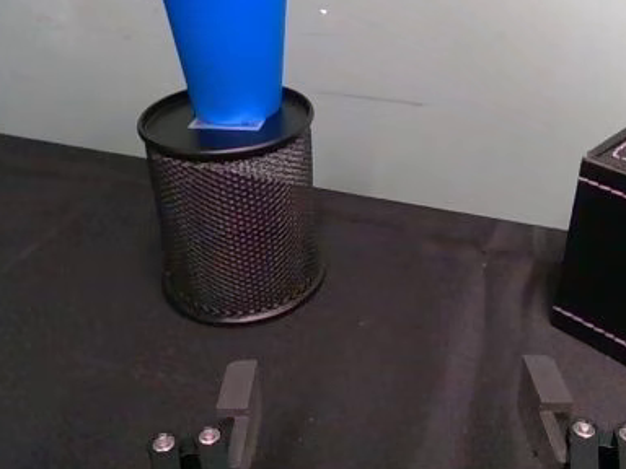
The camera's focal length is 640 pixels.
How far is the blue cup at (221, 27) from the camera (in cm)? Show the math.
True size ≈ 5.0 cm
Opposite edges: (171, 27), (284, 27)
Size in pixels = 284 - 171 = 113 px
Distance from the camera = focal length × true size / size in pixels = 640 × 5.0 / 113 = 28.3 cm
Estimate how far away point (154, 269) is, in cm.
36.3
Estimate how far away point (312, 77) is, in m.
0.708
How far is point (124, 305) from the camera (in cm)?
33.6
